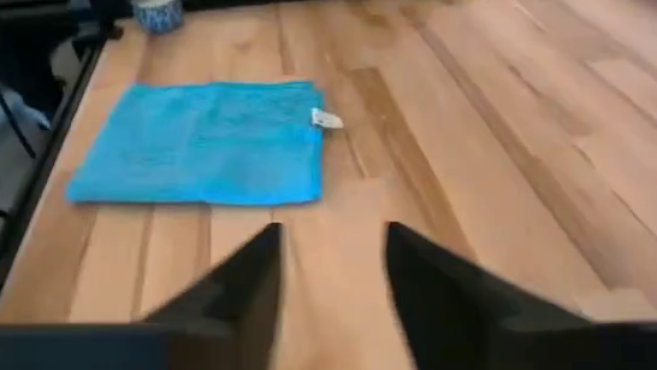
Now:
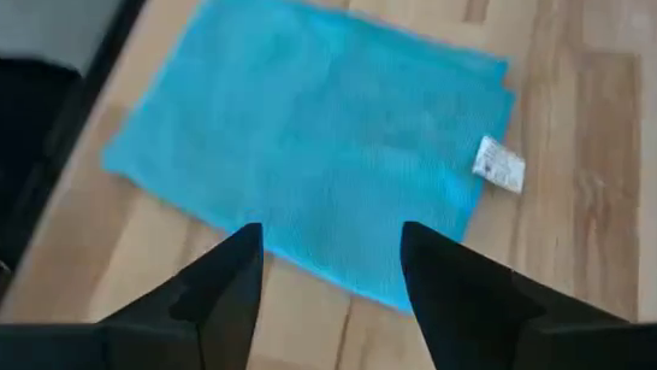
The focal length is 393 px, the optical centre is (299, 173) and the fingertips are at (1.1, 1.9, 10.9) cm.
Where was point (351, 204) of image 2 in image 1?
[250, 161]
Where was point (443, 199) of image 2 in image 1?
[303, 140]
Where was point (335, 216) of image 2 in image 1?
[242, 170]
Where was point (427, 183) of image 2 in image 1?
[290, 137]
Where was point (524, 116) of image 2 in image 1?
[331, 101]
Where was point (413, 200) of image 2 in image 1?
[285, 147]
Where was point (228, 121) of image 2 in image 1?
[154, 146]
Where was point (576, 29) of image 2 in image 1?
[341, 63]
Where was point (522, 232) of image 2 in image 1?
[354, 145]
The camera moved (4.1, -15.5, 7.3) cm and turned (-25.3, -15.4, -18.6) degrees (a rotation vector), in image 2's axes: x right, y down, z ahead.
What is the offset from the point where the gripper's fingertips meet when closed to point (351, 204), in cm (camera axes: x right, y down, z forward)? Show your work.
Same point in image 1: (250, 161)
Lens distortion: small
Corrected for the turn = (250, 161) rotated by (25.3, 15.4, 18.6) degrees = (395, -25)
Disparity in y = -25 - 204 = -229 px
Pixels from centre = -25 - 173 = -198 px
Depth = (focal length * move down - pixels from centre * move ahead) / disparity = (393 * (-15.5) - (-198) * 7.3) / (-229) = (-6091.5 - (-1445.4)) / (-229) = -4646.1 / (-229) = 20.3 cm
Right of the camera = (x - centre x) * depth / focal length = (351 - 299) * 20.3 / 393 = 2.7 cm
Down from the camera = (y - centre y) * depth / focal length = (204 - 173) * 20.3 / 393 = 1.6 cm
Offset = (right, down, depth) - fingertips = (2.7, 1.6, 20.3) - (1.1, 1.9, 10.9) = (1.6, -0.3, 9.4) cm
Would closing now pinch that exact spot? no
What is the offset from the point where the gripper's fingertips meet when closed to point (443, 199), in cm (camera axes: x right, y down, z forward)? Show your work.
Same point in image 1: (303, 140)
Lens distortion: small
Corrected for the turn = (303, 140) rotated by (25.3, 15.4, 18.6) degrees = (466, -35)
Disparity in y = -35 - 199 = -234 px
Pixels from centre = -35 - 173 = -208 px
Depth = (focal length * move down - pixels from centre * move ahead) / disparity = (393 * (-15.5) - (-208) * 7.3) / (-234) = (-6091.5 - (-1518.4)) / (-234) = -4573.1 / (-234) = 19.5 cm
Right of the camera = (x - centre x) * depth / focal length = (443 - 299) * 19.5 / 393 = 7.1 cm
Down from the camera = (y - centre y) * depth / focal length = (199 - 173) * 19.5 / 393 = 1.3 cm
Offset = (right, down, depth) - fingertips = (7.1, 1.3, 19.5) - (1.1, 1.9, 10.9) = (6.0, -0.6, 8.6) cm
Would closing now pinch that exact spot? no
